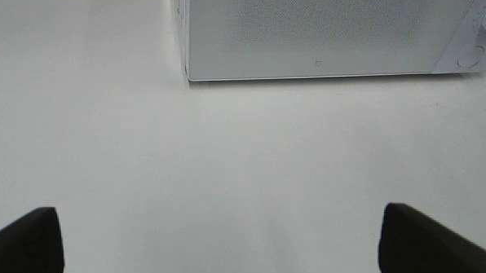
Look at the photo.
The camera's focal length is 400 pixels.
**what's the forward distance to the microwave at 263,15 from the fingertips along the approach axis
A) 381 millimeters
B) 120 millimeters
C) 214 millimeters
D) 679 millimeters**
A

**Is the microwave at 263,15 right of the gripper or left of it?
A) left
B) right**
B

